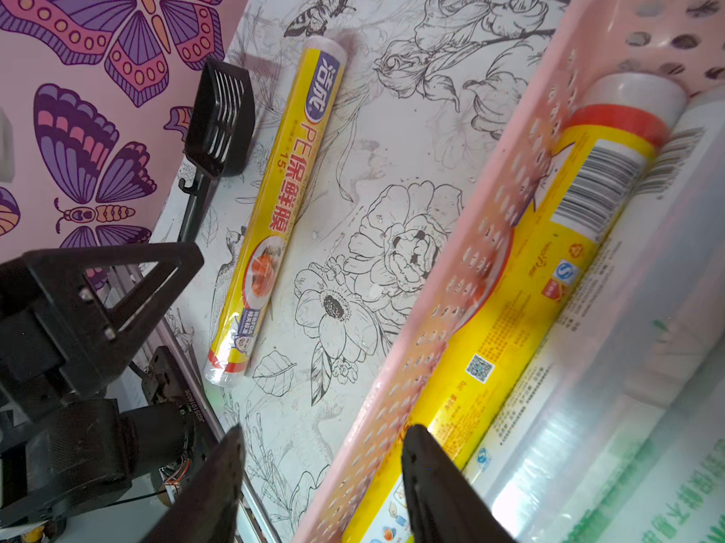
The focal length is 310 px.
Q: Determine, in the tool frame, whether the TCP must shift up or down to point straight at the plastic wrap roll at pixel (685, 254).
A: up
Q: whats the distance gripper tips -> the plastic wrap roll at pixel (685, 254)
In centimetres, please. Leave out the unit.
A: 15.1
